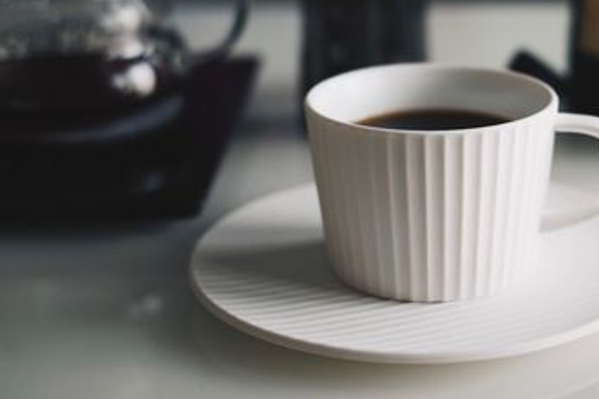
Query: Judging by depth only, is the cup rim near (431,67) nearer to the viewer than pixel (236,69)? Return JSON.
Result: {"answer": true}
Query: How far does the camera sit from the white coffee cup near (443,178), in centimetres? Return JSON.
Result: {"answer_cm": 53.2}
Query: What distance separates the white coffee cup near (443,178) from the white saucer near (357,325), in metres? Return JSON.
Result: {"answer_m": 0.056}
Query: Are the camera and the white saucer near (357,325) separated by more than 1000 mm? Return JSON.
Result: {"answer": false}
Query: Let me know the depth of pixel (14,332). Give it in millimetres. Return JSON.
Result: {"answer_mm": 564}
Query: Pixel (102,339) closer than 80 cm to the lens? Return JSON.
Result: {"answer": true}
